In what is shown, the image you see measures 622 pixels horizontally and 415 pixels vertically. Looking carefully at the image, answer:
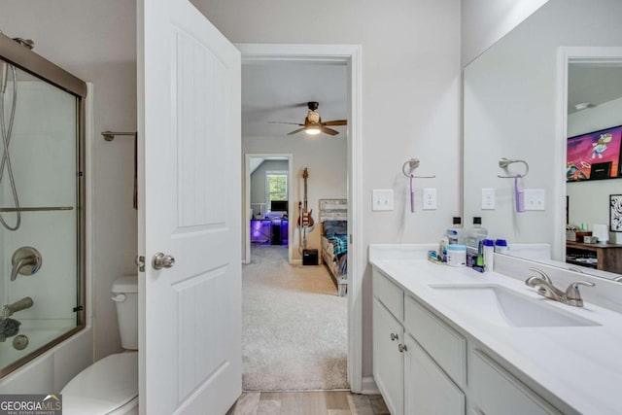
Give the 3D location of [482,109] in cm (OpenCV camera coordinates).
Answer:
(102, -59, 159)

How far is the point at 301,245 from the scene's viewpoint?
219 inches

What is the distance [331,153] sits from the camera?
562 cm

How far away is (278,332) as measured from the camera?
97.1 inches

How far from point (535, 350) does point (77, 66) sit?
8.18 feet

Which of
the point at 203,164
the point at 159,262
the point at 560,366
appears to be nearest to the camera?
the point at 560,366

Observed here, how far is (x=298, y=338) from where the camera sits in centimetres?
236

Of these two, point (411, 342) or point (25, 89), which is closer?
point (411, 342)

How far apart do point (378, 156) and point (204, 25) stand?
1189 millimetres

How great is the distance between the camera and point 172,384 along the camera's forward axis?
114 cm

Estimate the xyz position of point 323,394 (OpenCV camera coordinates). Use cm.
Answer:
(8, 117, 168)

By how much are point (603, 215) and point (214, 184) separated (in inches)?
62.6

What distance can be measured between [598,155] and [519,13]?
2.90 ft

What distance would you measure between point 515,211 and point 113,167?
229 cm

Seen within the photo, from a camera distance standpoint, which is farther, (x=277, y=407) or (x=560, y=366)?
(x=277, y=407)

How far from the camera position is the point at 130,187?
1632mm

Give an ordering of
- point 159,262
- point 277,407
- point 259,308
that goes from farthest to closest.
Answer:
1. point 259,308
2. point 277,407
3. point 159,262

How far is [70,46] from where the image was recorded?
1609 mm

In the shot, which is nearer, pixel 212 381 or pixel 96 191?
pixel 212 381

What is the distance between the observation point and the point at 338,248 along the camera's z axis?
394cm

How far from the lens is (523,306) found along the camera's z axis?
1.05 metres

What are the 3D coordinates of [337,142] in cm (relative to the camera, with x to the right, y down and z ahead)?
(56, -136, 560)

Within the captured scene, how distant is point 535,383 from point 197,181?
4.37 ft
